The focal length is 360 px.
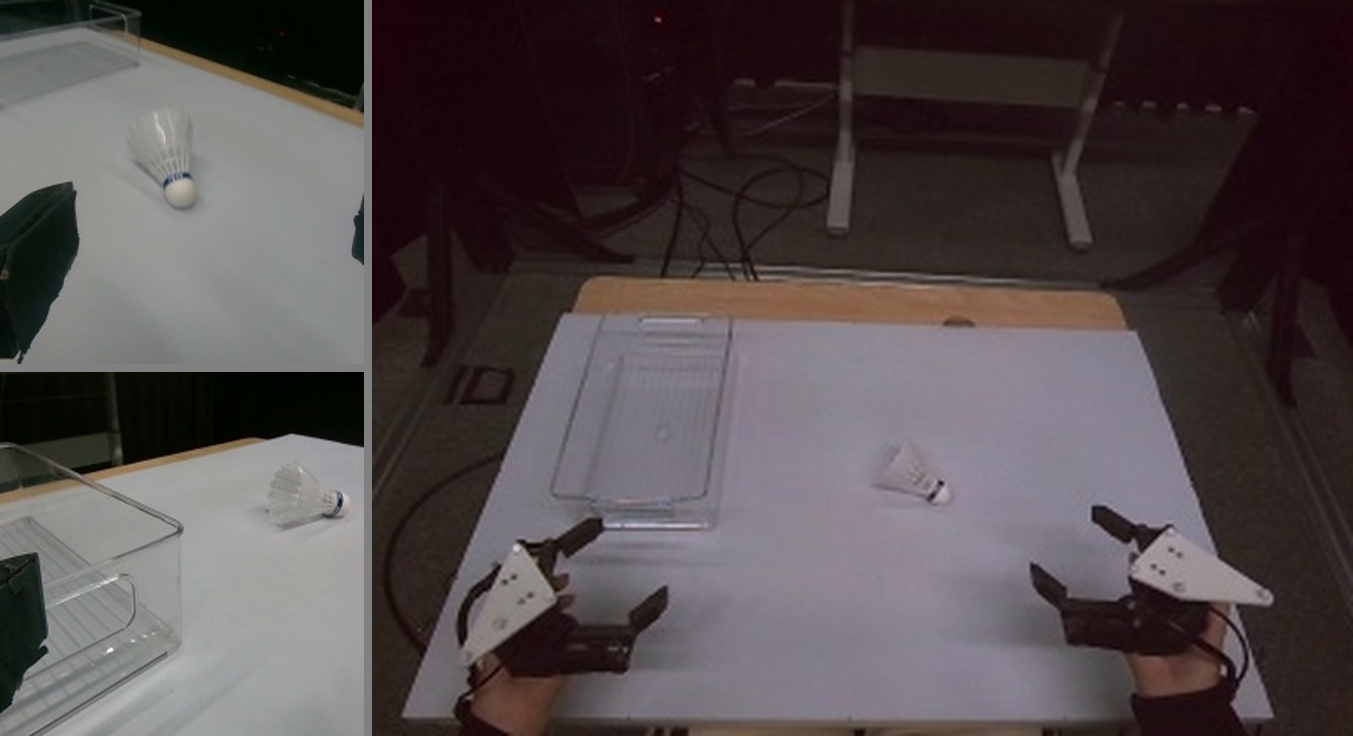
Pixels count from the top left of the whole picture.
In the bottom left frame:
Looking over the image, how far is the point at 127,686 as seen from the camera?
19.2 cm

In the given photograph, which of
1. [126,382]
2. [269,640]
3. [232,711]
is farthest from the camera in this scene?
[126,382]

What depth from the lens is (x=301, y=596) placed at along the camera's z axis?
0.26 m

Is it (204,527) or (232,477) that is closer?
(204,527)

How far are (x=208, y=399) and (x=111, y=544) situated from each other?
2.14 metres

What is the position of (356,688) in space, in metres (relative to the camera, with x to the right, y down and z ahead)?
(0.093, 0.071, 0.189)

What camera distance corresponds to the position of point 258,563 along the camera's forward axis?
0.986ft

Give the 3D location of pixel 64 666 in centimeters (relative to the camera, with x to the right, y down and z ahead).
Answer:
(-5.4, 5.2, 16.7)

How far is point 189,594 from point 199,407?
212.3cm

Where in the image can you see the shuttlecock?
(304, 496)

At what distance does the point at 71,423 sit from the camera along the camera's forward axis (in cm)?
187.6

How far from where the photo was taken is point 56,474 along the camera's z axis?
11.11 inches

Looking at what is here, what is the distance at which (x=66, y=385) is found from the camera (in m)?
1.78

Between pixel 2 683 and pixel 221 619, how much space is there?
0.582ft

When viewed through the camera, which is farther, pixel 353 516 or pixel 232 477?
pixel 232 477

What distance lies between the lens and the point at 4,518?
1.261 feet

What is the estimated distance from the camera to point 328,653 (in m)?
0.21

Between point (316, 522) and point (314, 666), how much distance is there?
199 mm
